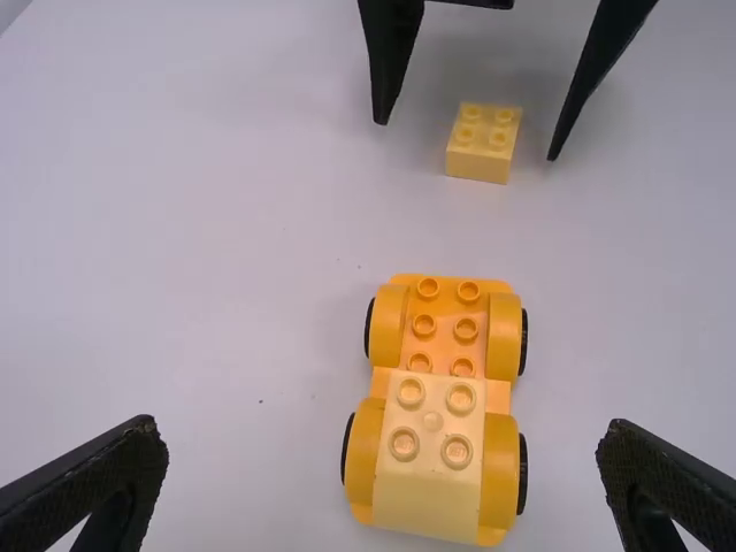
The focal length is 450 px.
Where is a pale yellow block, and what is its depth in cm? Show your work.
Pixel: (430, 445)
Edge pixels: (378, 450), (481, 462)
Apparent size = √((481 − 378)² + (462 − 450)²) = 104 px
Physical size ≈ 3.1 cm
Distance = focal length × physical size / apparent size = 450 × 3.1 / 104 = 13.4 cm
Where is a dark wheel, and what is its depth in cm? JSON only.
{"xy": [346, 439], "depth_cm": 15.4}
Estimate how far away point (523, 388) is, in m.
0.180
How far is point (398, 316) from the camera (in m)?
0.168
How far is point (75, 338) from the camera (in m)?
0.218
